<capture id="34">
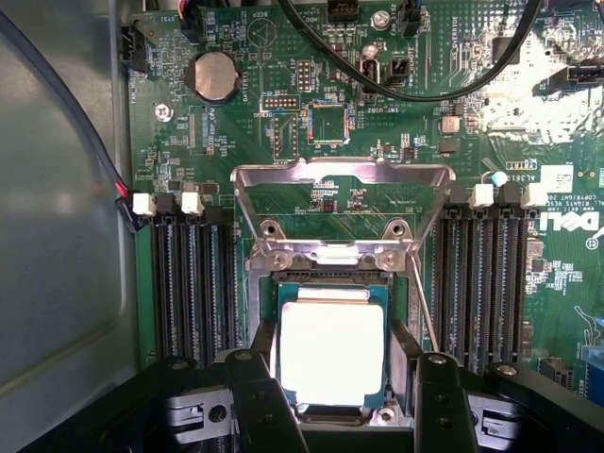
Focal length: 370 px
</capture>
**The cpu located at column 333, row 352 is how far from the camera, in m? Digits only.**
0.141

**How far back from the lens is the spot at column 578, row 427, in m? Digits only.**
0.078

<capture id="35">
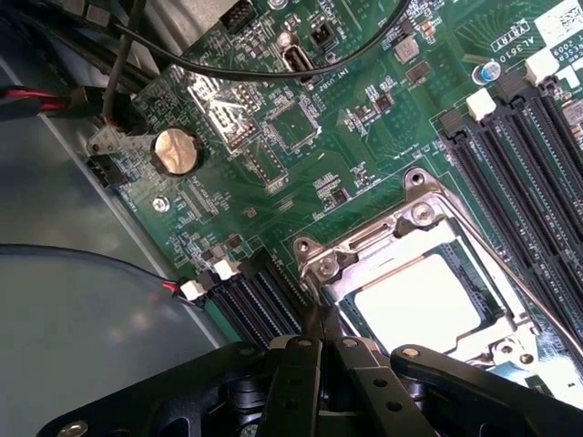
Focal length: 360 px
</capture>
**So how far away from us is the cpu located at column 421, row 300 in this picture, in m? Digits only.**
0.152

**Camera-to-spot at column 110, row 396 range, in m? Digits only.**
0.083

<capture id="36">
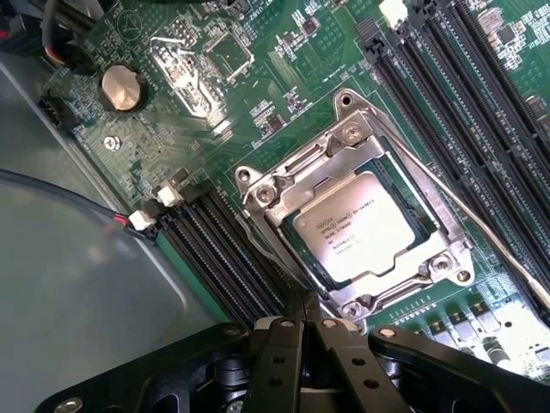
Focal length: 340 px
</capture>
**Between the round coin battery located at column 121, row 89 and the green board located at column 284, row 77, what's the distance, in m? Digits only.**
0.077

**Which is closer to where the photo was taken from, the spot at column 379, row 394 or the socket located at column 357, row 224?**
spot at column 379, row 394

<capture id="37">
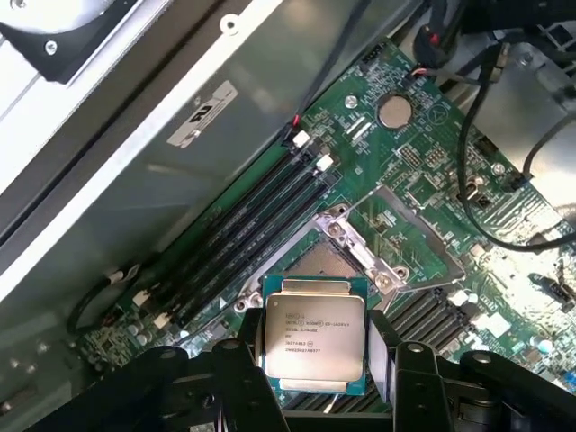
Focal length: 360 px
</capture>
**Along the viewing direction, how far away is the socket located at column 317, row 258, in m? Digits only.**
0.233

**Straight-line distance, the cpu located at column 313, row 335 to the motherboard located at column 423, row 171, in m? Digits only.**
0.142

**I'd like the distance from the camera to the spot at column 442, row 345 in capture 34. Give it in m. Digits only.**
0.163

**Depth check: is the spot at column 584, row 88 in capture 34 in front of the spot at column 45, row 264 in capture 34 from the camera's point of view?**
No

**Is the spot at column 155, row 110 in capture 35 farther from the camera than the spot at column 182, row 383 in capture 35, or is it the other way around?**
spot at column 155, row 110 in capture 35

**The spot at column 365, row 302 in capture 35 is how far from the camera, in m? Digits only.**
0.157

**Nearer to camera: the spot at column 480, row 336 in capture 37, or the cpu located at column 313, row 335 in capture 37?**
cpu located at column 313, row 335 in capture 37

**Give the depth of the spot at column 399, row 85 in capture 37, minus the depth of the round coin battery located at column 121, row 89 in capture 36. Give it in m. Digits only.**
0.069

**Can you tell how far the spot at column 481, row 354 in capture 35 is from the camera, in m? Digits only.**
0.159

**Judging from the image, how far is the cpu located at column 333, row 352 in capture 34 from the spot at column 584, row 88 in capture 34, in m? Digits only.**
0.150

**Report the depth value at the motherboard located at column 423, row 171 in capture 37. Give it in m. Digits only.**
0.228

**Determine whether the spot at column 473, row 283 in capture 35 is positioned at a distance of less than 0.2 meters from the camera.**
Yes

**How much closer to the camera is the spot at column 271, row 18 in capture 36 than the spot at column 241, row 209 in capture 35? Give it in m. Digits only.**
0.024

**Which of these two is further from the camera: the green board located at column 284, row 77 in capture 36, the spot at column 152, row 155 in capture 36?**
spot at column 152, row 155 in capture 36

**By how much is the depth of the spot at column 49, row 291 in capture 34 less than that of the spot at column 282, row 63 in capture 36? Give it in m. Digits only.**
0.022

